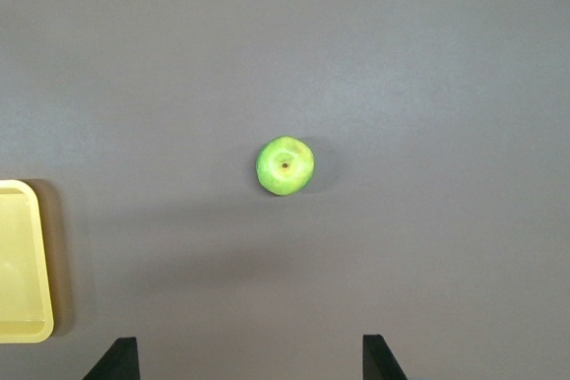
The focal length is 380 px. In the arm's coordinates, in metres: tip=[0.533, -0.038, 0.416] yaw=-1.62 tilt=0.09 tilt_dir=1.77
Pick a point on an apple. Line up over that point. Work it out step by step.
Apple: at (285, 165)
Spot straight below the gripper: (289, 206)
Gap right in the image ≈ -0.002 m
Gap up in the image ≈ 0.063 m
Image right, in the arm's axes = (cos(yaw), sin(yaw)) = (cos(-1.62), sin(-1.62)) = (-0.049, -0.999)
Image up, in the arm's axes = (-sin(yaw), cos(yaw)) = (0.999, -0.049)
Move = gap right × image right + gap up × image up = -0.002 × (-0.049, -0.999) + 0.063 × (0.999, -0.049) = (0.063, -0.001) m
Goal = tip + move = (0.533, -0.038) + (0.063, -0.001) = (0.596, -0.039) m
Distance to move = √(0.063² + (-0.001)²) = 0.063 m
Lined up before the move (within 0.02 m)? 0.063 ≥ 0.02, so no
